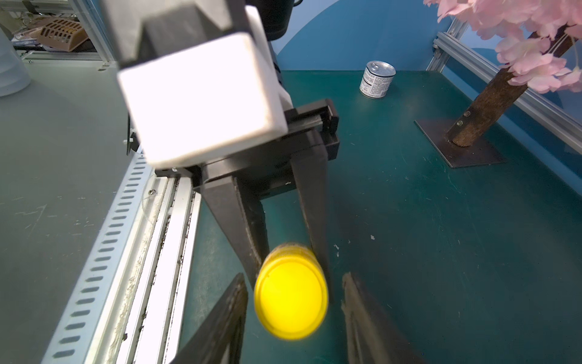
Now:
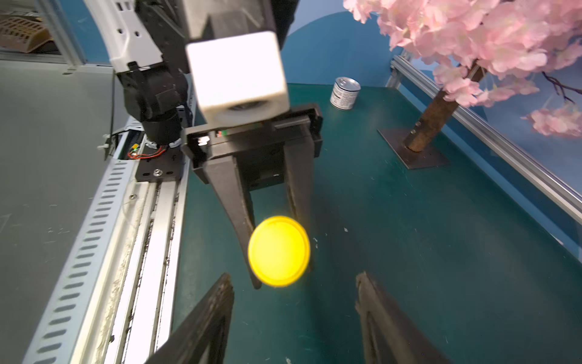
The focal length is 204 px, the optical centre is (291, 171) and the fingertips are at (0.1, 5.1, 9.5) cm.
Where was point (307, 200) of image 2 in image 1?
[320, 224]
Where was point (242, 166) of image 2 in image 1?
[247, 182]
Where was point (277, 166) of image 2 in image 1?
[289, 175]
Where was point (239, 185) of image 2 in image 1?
[242, 210]
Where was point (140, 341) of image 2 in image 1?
[151, 342]
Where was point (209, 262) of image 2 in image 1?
[223, 262]
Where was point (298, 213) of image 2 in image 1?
[311, 236]
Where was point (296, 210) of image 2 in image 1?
[309, 232]
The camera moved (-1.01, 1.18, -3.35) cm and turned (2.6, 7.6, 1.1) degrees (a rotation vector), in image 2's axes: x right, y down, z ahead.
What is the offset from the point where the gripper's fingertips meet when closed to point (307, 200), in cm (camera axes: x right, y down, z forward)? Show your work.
Match in image 1: (320, 224)
Lens distortion: small
Without the rotation = (320, 224) rotated by (-2.6, -7.6, -1.1) degrees = (294, 233)
Shift in y = 233 - 200 = 33 px
Pixels from centre = 233 - 171 = 62 px
Depth = (focal length · move down - pixels from centre · move ahead) / shift = (204 · 1.18 - 62 · (-3.35)) / 33 = (240.72 - (-207.7)) / 33 = 448.42 / 33 = 13.6 cm
Right of the camera = (x - centre x) · depth / focal length = (307 - 291) · 13.6 / 204 = 1.1 cm
Down from the camera = (y - centre y) · depth / focal length = (200 - 171) · 13.6 / 204 = 1.9 cm
From the fingertips = (right, down, depth) - fingertips = (1.1, 1.9, 13.6) - (0.1, 5.1, 9.5) = (1.0, -3.2, 4.1) cm
Between the fingers? no
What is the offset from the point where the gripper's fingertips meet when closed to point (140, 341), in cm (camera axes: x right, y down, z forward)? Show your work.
Match in image 1: (151, 342)
Lens distortion: small
Without the rotation = (151, 342) rotated by (-2.6, -7.6, -1.1) degrees = (103, 383)
Shift in y = 383 - 341 = 42 px
Pixels from centre = 383 - 171 = 212 px
Depth = (focal length · move down - pixels from centre · move ahead) / shift = (204 · 1.18 - 212 · (-3.35)) / 42 = (240.72 - (-710.2)) / 42 = 950.92 / 42 = 22.6 cm
Right of the camera ≈ -16.7 cm
Down from the camera ≈ 17.6 cm
From the fingertips = (right, down, depth) - fingertips = (-16.7, 17.6, 22.6) - (0.1, 5.1, 9.5) = (-16.8, 12.5, 13.1) cm
Between the fingers? no
